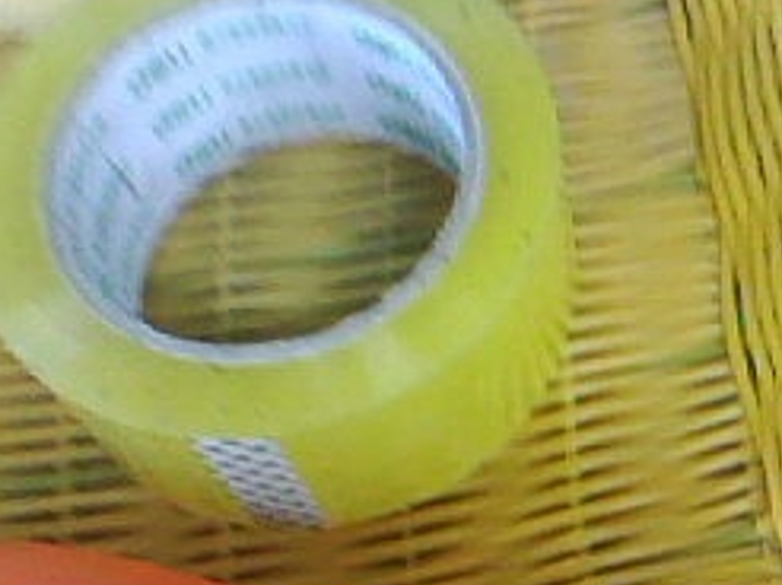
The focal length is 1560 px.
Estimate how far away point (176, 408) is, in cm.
26.9
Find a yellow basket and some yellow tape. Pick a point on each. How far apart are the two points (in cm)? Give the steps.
Yellow basket: at (780, 503), depth ≈ 30.3 cm
Yellow tape: at (265, 36), depth ≈ 31.1 cm
Offset in the image plane ≈ 13.7 cm
Depth offset = 31.1 − 30.3 = 0.8 cm
Total distance = √(offset in the image plane² + depth offset²) = √(13.7² + 0.8²) = 13.7 cm
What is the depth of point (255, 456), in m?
0.27
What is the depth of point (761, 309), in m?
0.31
